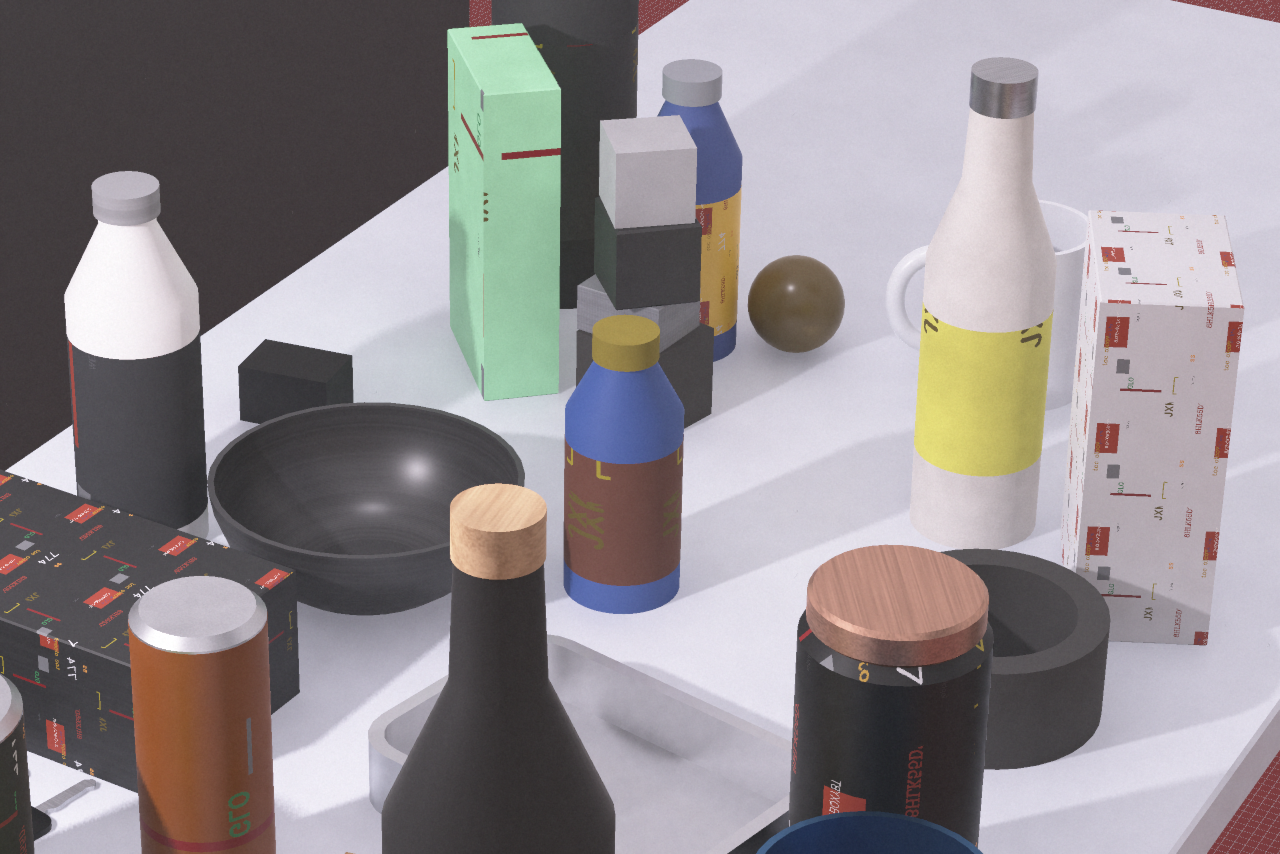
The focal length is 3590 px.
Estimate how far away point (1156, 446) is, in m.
1.568
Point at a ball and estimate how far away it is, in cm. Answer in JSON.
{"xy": [796, 303], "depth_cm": 182.8}
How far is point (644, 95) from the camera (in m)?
2.148
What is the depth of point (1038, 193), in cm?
203.7
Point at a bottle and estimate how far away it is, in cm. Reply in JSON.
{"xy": [986, 330], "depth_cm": 163.1}
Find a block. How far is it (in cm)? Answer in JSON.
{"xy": [292, 380], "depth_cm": 176.3}
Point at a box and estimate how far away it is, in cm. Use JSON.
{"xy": [504, 210], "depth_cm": 175.8}
